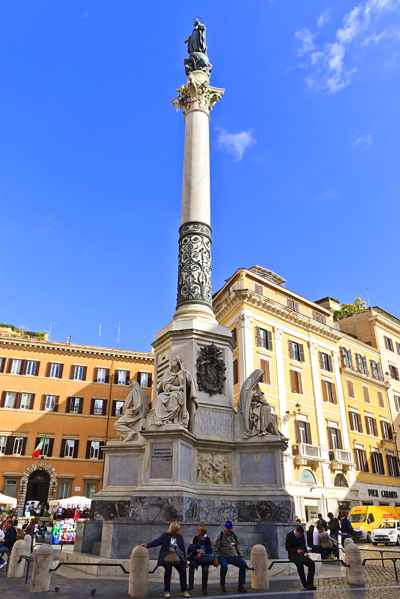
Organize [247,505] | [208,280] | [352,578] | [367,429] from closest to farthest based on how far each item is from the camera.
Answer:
1. [352,578]
2. [247,505]
3. [208,280]
4. [367,429]

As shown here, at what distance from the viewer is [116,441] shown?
1388 cm

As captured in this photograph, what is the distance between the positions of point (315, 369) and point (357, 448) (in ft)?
25.9

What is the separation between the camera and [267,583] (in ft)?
28.6

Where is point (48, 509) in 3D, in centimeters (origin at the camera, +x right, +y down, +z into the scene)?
(-1219, 1686, 3959)

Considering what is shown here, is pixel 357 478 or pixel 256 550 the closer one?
pixel 256 550

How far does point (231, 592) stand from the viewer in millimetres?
8203

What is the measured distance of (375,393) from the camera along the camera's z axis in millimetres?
47969

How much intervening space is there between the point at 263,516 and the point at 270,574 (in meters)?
1.78

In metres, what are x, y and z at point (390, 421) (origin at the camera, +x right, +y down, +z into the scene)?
(18.69, 11.98, 48.47)

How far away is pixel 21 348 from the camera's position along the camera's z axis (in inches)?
1806

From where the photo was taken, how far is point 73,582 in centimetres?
905

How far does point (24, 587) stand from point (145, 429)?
410 cm

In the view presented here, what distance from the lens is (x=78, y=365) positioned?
47.2 meters

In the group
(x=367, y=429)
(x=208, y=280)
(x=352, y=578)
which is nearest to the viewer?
(x=352, y=578)

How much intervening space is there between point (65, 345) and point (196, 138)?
33.2 meters

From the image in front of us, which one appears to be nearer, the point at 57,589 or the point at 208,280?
the point at 57,589

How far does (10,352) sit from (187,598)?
1641 inches

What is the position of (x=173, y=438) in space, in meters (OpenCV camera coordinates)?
(-0.60, 3.21, 11.36)

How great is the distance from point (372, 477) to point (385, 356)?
45.9ft

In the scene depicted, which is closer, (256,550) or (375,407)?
(256,550)

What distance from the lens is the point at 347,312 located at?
59156 mm

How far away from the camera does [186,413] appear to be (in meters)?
12.1
